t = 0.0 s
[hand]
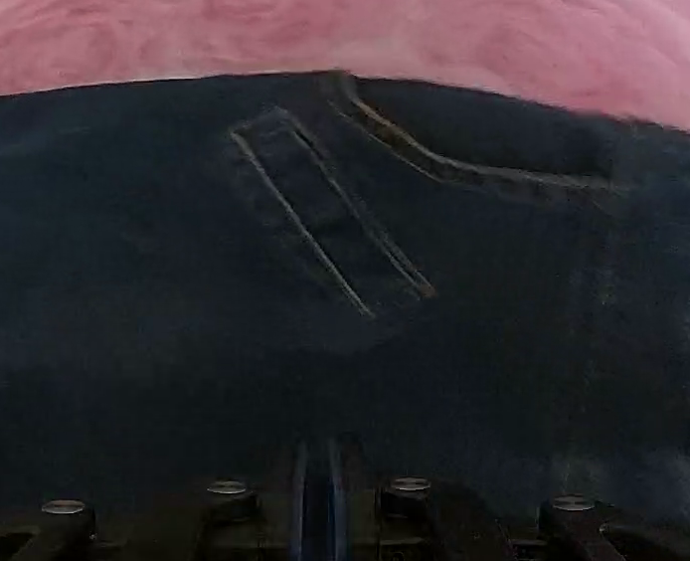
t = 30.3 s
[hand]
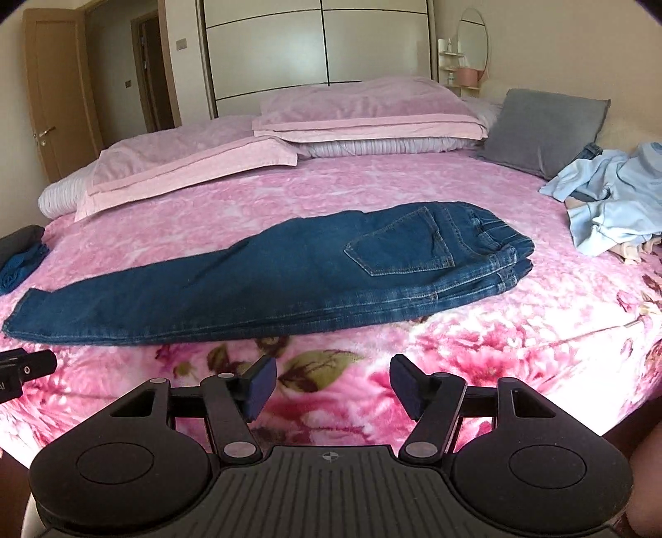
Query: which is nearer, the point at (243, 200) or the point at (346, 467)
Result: the point at (346, 467)
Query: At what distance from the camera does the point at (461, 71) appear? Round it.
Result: roughly 1.38 m
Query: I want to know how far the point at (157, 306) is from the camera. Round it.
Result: roughly 0.37 m
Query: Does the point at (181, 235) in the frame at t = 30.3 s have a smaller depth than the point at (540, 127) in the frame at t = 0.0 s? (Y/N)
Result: N
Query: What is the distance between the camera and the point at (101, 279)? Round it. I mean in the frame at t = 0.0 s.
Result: roughly 0.21 m
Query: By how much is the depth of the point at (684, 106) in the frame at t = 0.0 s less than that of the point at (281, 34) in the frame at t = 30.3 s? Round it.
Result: 1.28 m
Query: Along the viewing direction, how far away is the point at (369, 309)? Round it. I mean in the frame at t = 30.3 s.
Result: roughly 0.34 m
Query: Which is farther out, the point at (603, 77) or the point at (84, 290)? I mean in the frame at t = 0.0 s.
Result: the point at (603, 77)
